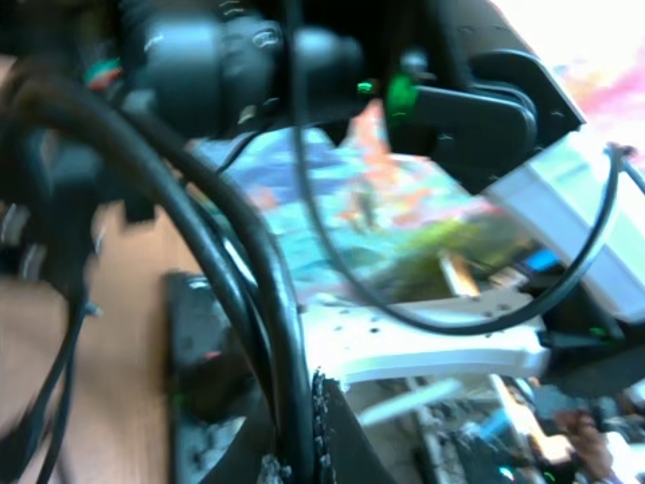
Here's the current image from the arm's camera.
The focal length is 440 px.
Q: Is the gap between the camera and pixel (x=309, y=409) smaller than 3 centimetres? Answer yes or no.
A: no
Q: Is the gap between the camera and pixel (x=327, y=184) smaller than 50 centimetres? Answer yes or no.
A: no
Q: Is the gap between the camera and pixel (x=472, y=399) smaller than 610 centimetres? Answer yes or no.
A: yes
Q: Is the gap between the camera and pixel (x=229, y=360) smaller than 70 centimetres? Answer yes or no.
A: yes
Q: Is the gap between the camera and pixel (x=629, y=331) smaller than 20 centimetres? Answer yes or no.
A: no
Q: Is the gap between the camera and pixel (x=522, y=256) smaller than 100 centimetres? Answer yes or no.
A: no
